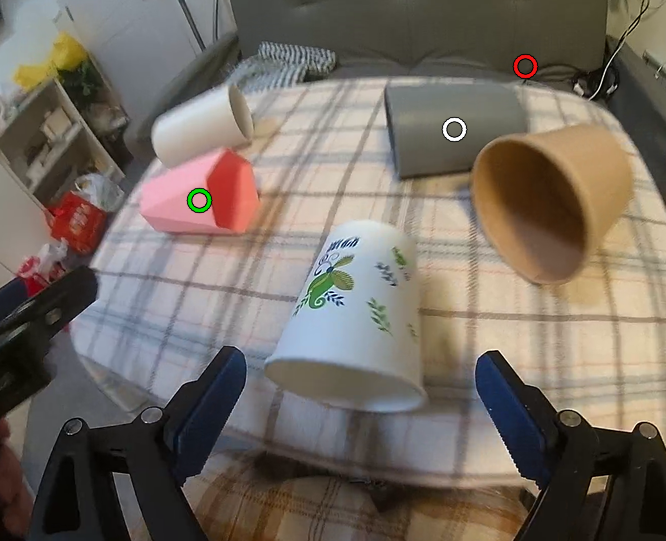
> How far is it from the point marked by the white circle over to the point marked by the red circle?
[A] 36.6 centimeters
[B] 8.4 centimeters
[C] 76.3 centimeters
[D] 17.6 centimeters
C
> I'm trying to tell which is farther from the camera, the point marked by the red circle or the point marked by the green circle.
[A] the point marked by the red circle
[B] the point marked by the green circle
A
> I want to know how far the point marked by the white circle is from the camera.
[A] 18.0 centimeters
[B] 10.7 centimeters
A
